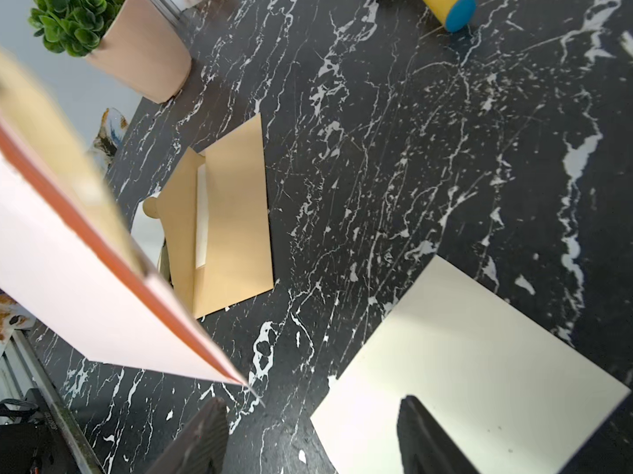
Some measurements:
How far back from the lens is the point at 403,341? Tell me briefly. Answer: That's 194 millimeters.
What's the distance from my viewpoint to the point at 363,50? Tell me briefly. Answer: The depth is 311 millimeters.
How far from the camera would you say the point at 116,460 is? Tell me briefly. Answer: About 300 millimeters from the camera.
i need the depth for the point at 295,417
Tell me briefly. Answer: Roughly 215 millimeters.
Need depth of the point at 261,389 from the camera. Tell me briefly. Answer: About 239 millimeters from the camera.
